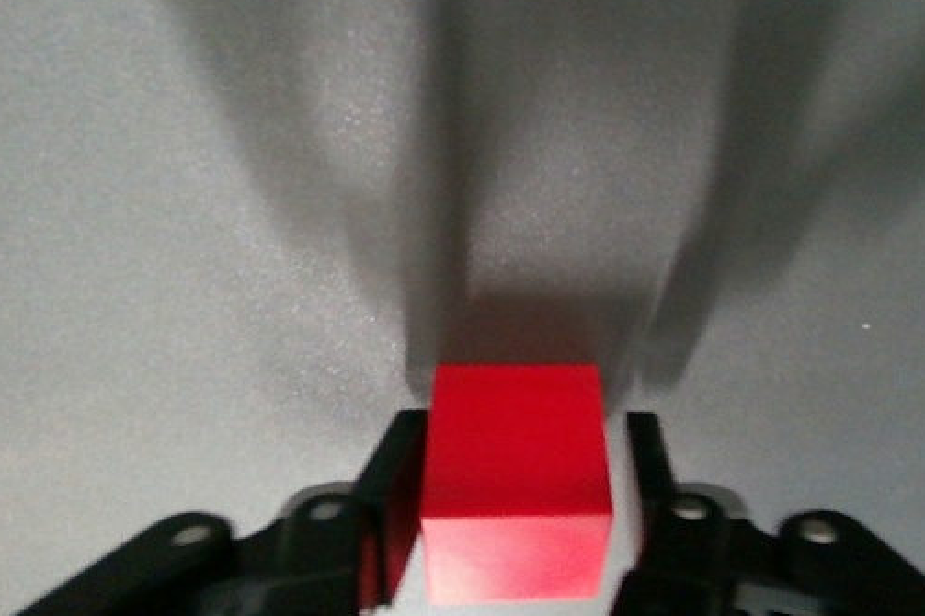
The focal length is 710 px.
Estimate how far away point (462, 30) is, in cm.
10.9
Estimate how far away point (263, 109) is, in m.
0.115
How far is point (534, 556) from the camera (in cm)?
13.6
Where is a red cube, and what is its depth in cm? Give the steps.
Pixel: (513, 473)
Opposite edges: (516, 366), (516, 600)
Size in the image = 600 - 366 = 234 px
Physical size ~ 4.7 cm
Distance = focal length * physical size / size in the image = 710 * 4.7 / 234 = 14.3 cm
